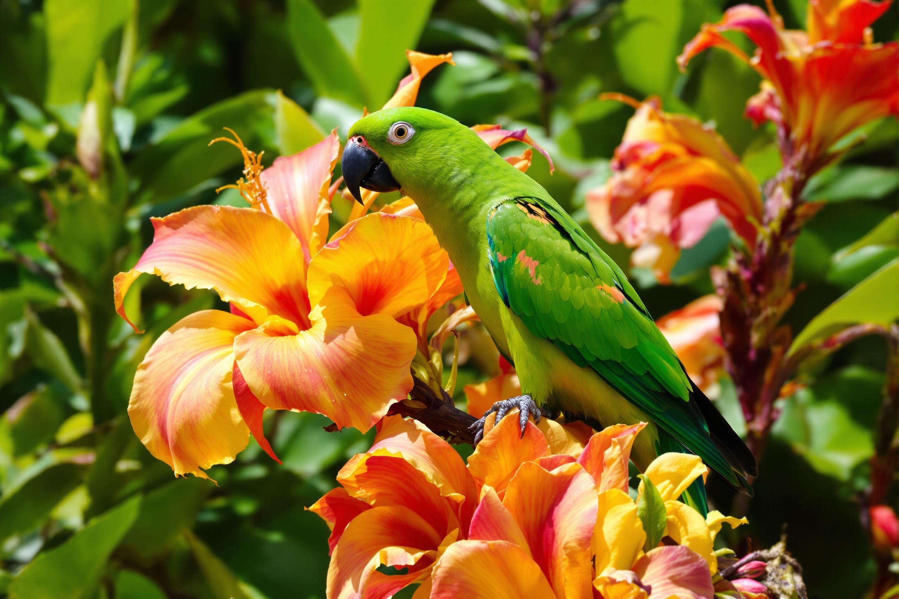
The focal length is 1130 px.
1. Camera distance of the green parrot at (543, 291)?
1) 21.0 in
2) 12.3 in
3) 7.3 in
4) 4.3 in
1)
2. Work out how far the orange and yellow flower at (283, 311) is from the camera's viewpoint.
1) 73.3 in
2) 46.5 in
3) 29.4 in
4) 18.7 in
4)
3. Which is farther away in this picture, pixel (727, 181) or pixel (354, 254)?
1) pixel (354, 254)
2) pixel (727, 181)
2)
